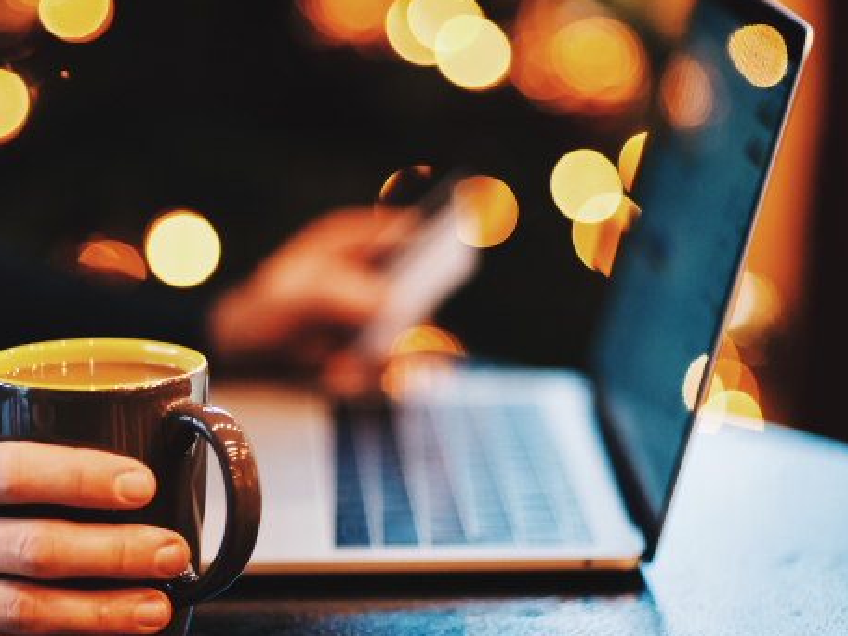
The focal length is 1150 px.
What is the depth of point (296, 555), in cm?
43.0
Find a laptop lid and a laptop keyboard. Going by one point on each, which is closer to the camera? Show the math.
Laptop lid: pixel (689, 235), depth ≈ 45.2 cm
Laptop keyboard: pixel (450, 478), depth ≈ 51.0 cm
Comparison: 45.2 < 51.0
Answer: laptop lid
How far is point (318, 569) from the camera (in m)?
0.43
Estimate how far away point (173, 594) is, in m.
0.35
